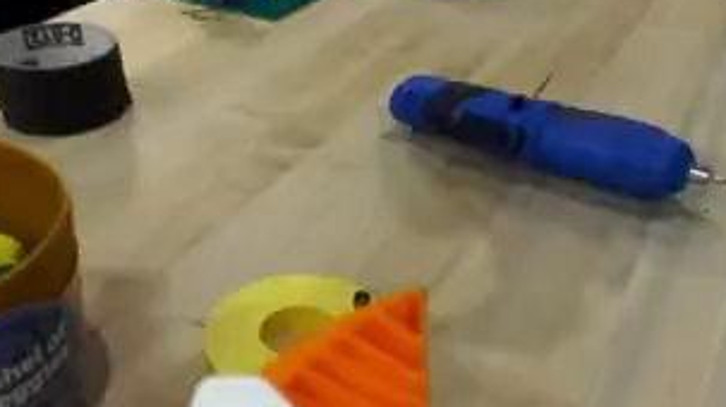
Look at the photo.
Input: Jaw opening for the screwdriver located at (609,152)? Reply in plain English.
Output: The breadth of the screwdriver located at (609,152) is about 1.7 in.
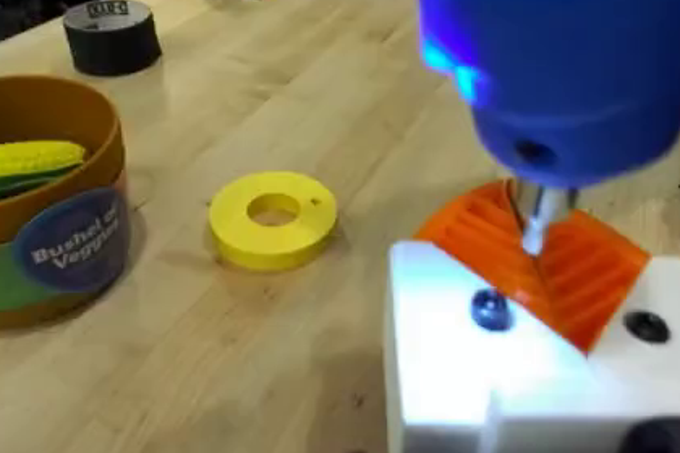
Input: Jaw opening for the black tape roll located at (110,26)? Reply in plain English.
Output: The breadth of the black tape roll located at (110,26) is about 3.3 in.
